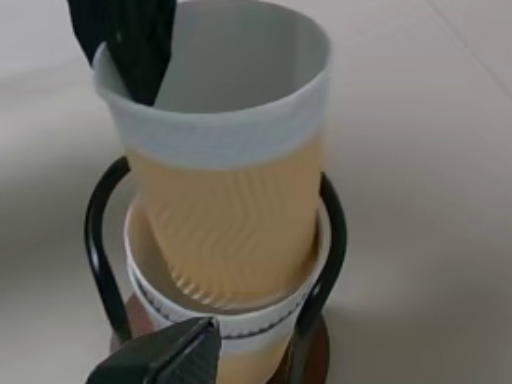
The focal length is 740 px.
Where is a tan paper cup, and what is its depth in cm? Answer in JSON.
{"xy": [226, 153], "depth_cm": 20.1}
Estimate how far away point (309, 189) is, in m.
0.23
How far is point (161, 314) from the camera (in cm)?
26.4
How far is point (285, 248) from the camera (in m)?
0.24
